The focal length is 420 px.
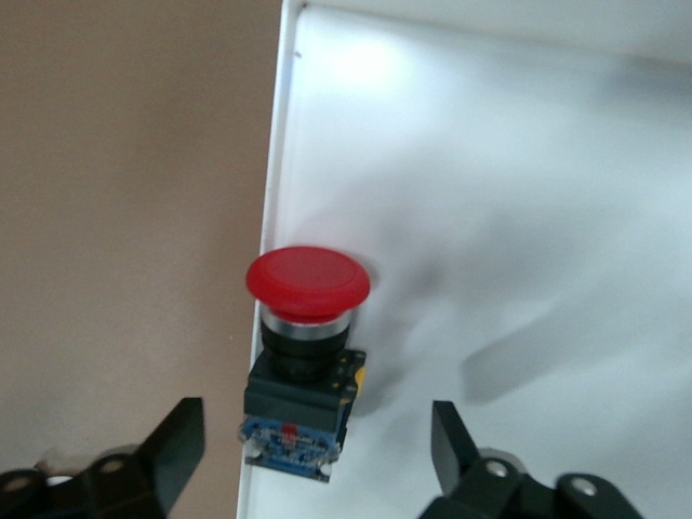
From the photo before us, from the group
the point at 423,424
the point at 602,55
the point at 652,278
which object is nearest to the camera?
the point at 602,55

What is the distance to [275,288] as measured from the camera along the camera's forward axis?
18.2 cm

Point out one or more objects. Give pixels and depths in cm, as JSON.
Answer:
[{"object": "red-capped button", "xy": [305, 358], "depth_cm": 19.4}]

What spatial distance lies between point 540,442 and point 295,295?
6.94 inches

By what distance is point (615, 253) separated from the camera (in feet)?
0.661

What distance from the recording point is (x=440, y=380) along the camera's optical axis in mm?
242

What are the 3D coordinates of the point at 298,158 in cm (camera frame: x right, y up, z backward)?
(-2.6, 5.3, -21.5)

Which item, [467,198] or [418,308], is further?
[418,308]

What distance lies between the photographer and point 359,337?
0.242 metres

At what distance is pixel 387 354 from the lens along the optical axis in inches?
9.55

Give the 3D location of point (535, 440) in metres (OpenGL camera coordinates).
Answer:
(0.110, -0.106, -0.245)

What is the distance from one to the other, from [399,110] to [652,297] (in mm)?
155

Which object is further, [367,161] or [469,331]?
[469,331]

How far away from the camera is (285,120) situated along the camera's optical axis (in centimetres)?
20.7

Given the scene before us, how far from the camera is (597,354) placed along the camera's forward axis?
220 mm

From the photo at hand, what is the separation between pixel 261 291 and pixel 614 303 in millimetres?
175

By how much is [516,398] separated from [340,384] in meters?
0.108

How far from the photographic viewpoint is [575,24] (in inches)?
6.65
